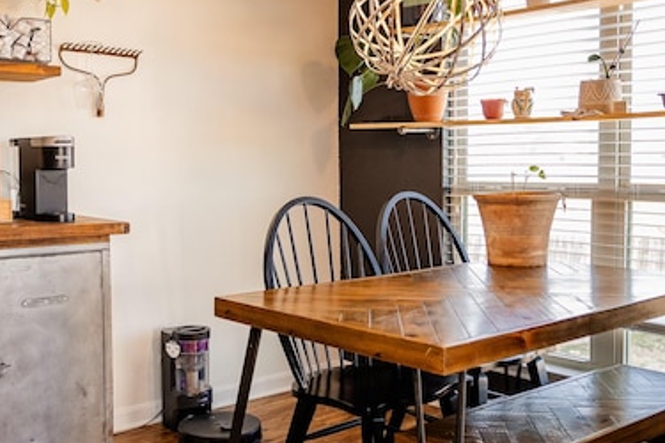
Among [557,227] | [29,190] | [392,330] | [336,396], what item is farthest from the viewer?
[557,227]

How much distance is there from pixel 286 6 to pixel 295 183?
91 cm

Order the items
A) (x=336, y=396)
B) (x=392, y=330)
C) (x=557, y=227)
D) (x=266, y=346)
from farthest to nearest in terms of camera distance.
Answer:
(x=266, y=346)
(x=557, y=227)
(x=336, y=396)
(x=392, y=330)

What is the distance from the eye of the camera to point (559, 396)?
2.52m

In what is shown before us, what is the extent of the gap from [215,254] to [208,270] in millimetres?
85

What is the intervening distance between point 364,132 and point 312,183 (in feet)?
1.26

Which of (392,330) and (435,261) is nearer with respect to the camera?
(392,330)

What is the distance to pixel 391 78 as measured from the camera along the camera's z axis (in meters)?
2.24

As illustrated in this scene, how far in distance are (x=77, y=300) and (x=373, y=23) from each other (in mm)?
1456

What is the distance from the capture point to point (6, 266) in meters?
2.60

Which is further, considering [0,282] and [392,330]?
[0,282]

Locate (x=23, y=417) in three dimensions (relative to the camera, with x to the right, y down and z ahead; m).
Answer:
(-1.05, 0.66, 2.65)

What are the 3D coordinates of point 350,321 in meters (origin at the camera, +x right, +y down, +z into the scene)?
(0.04, 0.25, 1.97)

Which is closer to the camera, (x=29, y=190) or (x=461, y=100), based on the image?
(x=29, y=190)

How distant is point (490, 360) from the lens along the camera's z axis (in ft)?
5.96

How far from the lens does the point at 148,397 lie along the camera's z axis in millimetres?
3526

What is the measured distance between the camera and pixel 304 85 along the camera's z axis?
4.12 metres

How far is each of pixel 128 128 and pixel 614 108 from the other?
2.00 meters

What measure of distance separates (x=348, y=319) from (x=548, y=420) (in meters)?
0.71

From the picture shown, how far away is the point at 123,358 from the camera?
3.45 m

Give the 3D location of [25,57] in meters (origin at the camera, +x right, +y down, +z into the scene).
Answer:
(-1.15, -0.62, 2.90)

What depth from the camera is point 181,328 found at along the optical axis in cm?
349

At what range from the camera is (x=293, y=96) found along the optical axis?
4073 millimetres
